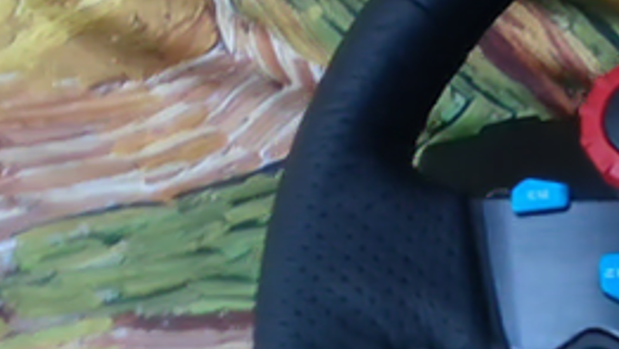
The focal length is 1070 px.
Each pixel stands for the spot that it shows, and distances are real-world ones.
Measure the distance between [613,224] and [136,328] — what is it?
1.006 feet

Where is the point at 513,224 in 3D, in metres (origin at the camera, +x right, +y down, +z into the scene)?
(0.049, 0.012, 0.258)

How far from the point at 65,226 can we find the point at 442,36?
0.273 meters

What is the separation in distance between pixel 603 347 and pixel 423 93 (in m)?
0.080

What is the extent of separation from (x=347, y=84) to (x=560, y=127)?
0.112m

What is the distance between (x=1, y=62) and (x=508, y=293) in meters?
0.290

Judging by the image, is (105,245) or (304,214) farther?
(105,245)

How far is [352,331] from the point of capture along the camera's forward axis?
260 millimetres

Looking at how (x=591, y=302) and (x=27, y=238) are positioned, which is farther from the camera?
(x=27, y=238)

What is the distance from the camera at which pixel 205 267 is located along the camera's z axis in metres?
0.484

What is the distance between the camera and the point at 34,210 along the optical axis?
50.2 centimetres

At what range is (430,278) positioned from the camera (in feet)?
0.846

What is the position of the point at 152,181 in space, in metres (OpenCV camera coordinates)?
(-0.066, 0.003, 0.473)

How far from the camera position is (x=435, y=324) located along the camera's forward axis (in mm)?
255

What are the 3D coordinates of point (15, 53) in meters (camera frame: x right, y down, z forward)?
(-0.122, -0.051, 0.467)

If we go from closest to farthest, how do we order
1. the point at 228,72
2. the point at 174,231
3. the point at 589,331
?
the point at 589,331 < the point at 228,72 < the point at 174,231

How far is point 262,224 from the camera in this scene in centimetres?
46.4

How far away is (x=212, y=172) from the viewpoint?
46.1 cm

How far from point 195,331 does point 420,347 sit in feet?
0.842

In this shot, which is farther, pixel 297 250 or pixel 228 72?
pixel 228 72

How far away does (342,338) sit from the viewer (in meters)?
0.260

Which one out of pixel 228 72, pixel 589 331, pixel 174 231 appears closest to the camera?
pixel 589 331

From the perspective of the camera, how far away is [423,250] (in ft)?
0.853
